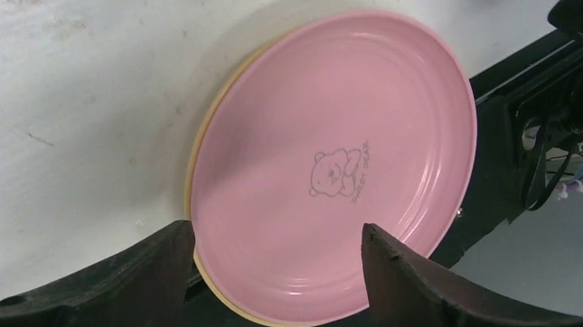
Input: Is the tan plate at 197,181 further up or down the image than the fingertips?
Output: up
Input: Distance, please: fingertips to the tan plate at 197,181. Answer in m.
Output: 0.066
